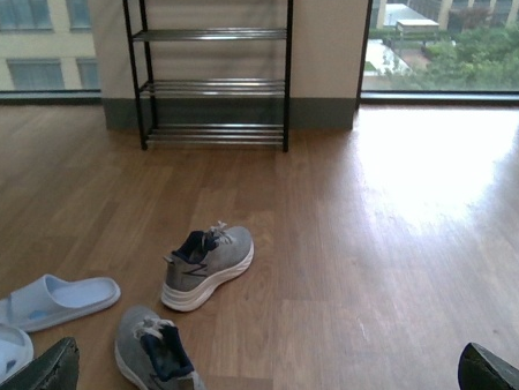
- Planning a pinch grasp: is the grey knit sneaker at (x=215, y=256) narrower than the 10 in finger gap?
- yes
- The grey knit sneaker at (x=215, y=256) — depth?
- 0.89 m
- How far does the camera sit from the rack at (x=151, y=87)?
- 1.63 m
